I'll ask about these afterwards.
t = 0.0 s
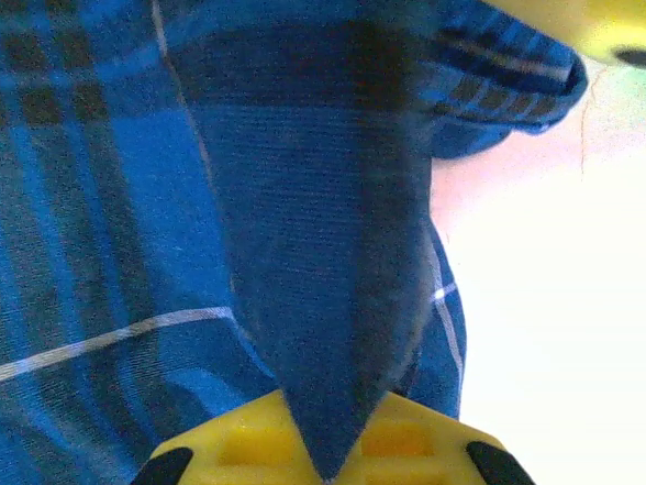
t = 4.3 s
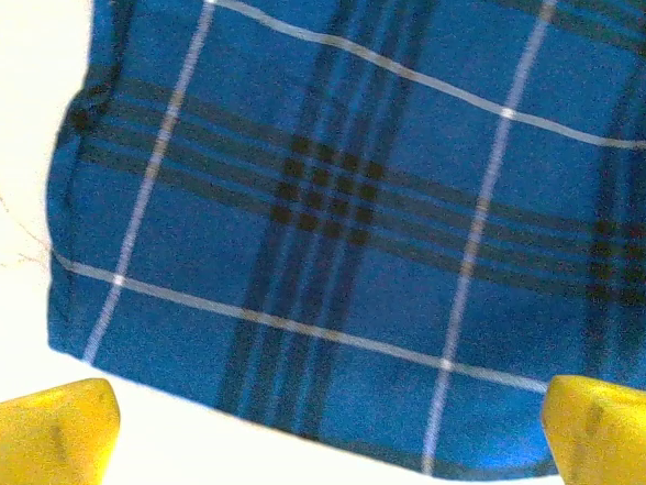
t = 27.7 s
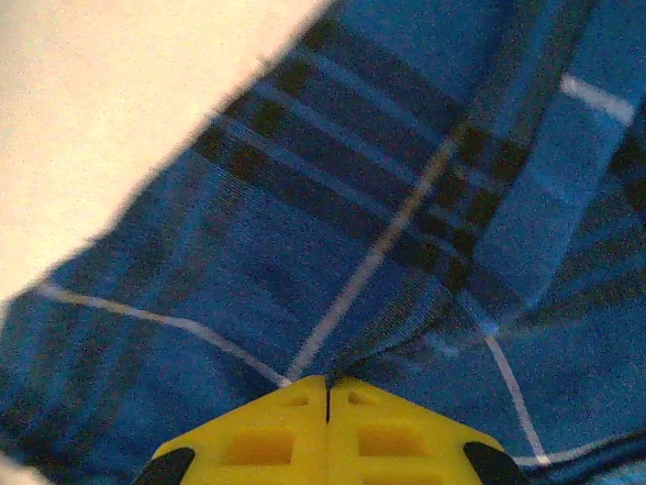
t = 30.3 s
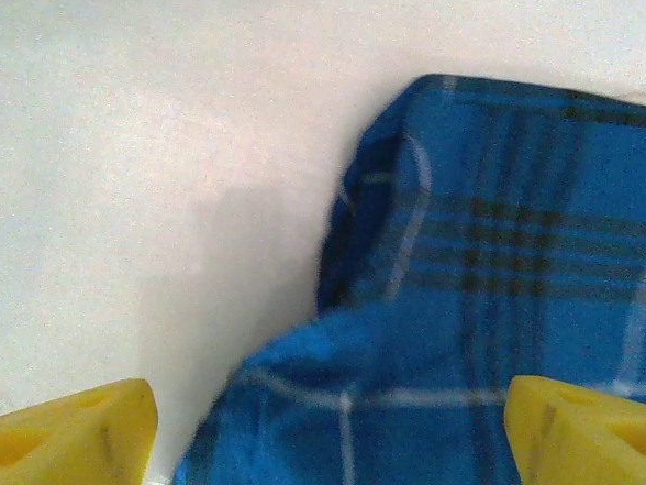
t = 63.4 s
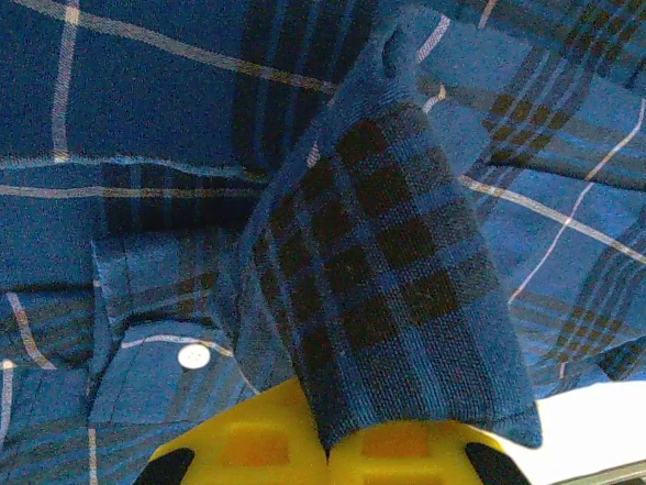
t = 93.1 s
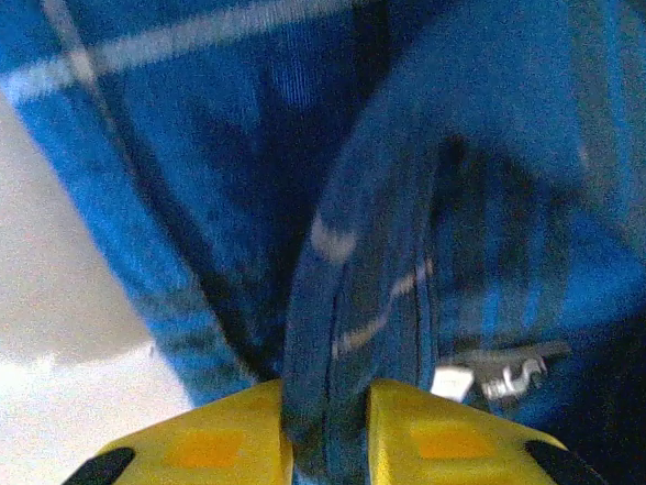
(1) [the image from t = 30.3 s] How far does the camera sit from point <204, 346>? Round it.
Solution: 0.14 m.
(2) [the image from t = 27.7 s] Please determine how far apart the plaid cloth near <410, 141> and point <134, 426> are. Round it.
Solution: 0.16 m.
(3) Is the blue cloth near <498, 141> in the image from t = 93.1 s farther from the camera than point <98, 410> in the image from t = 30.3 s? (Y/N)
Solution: Y.
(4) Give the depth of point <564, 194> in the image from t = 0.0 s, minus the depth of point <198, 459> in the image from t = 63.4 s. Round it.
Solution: 0.23 m.
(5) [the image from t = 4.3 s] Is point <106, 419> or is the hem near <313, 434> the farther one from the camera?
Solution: The hem near <313, 434>.
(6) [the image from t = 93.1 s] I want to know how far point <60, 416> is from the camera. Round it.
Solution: 0.09 m.
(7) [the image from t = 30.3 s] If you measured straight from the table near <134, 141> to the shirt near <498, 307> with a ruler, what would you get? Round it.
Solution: 0.14 m.
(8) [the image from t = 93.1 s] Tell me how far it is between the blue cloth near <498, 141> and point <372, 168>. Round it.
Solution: 0.03 m.
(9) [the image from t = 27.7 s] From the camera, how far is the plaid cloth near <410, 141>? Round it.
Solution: 0.12 m.
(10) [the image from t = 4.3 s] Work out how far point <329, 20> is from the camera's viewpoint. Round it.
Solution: 0.17 m.
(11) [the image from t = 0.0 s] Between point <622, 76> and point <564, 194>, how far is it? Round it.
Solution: 0.13 m.
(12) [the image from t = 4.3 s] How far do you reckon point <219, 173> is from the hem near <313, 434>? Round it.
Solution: 0.11 m.
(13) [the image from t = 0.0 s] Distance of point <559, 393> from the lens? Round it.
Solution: 0.26 m.
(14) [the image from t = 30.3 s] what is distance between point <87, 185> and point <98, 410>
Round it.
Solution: 0.08 m.
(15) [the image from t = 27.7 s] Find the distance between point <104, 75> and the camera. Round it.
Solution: 0.15 m.
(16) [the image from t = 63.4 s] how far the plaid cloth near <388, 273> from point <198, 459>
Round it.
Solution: 0.04 m.
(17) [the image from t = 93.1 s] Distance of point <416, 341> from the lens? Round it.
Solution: 0.11 m.
